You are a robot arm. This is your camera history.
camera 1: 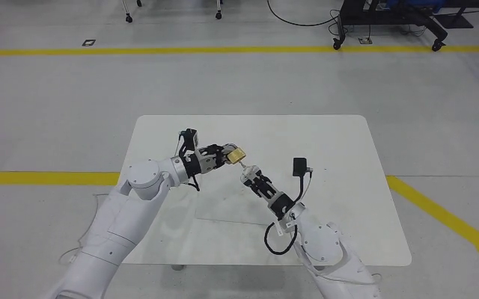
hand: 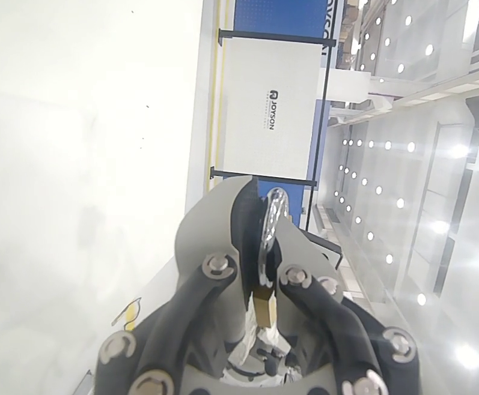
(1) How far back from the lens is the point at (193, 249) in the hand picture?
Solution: 0.11 m
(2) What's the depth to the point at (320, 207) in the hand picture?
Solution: 6.98 m
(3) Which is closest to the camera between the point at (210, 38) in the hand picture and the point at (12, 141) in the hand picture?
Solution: the point at (12, 141) in the hand picture
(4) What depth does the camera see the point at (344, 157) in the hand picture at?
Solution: 6.61 m
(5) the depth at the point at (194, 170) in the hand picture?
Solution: 2.95 m
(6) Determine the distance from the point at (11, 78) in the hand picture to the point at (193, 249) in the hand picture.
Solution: 0.24 m
